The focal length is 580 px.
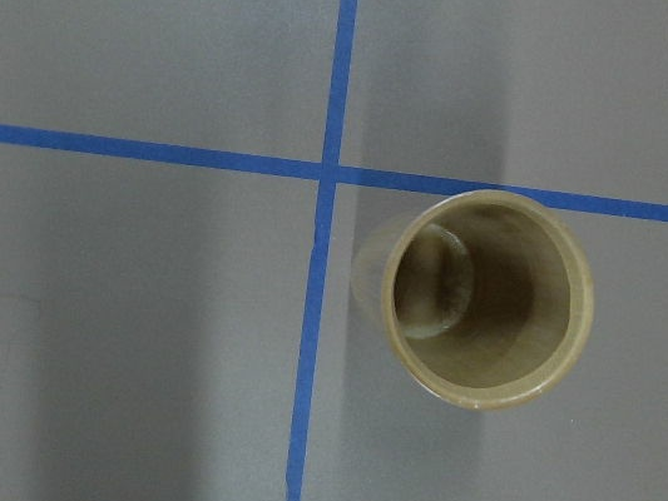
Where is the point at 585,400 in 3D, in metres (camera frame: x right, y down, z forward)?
(0.154, 0.091, 0.351)

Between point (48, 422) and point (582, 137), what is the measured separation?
0.352 meters

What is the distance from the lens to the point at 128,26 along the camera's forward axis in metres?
0.327

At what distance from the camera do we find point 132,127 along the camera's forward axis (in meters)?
0.329

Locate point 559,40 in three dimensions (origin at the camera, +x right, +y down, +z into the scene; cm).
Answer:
(13.4, -12.5, 34.4)

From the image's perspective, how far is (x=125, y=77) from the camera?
32.8cm

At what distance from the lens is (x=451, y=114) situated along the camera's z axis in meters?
0.341

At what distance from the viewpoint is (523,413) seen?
0.348 metres

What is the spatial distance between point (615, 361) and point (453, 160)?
0.159m

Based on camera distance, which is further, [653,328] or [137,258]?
[653,328]

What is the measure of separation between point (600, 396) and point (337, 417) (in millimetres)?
162

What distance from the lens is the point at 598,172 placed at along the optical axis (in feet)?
1.139

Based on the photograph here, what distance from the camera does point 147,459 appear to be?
0.333 metres

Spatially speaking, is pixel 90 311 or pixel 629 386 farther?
pixel 629 386

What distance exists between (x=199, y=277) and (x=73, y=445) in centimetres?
11.9

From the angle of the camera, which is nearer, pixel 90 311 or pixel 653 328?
pixel 90 311

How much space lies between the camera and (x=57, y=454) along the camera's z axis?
1.082 ft

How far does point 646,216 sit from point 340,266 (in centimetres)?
18.9

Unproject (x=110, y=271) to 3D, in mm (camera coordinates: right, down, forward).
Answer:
(-126, 12, 330)

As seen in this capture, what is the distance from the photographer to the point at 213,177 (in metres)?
0.332

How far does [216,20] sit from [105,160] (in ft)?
0.331
